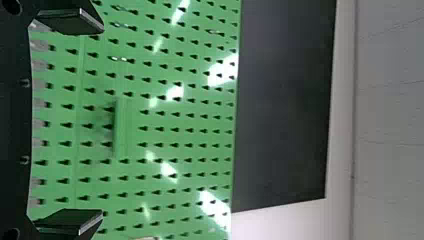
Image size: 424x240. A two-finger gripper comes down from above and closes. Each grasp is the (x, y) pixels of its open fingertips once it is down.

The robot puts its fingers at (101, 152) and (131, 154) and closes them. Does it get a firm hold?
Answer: No

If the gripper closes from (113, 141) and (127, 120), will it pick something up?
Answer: No

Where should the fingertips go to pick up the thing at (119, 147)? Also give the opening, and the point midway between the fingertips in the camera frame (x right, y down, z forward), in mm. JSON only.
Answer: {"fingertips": [[110, 128], [130, 127]], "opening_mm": 52, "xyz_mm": [-252, 16, 587]}

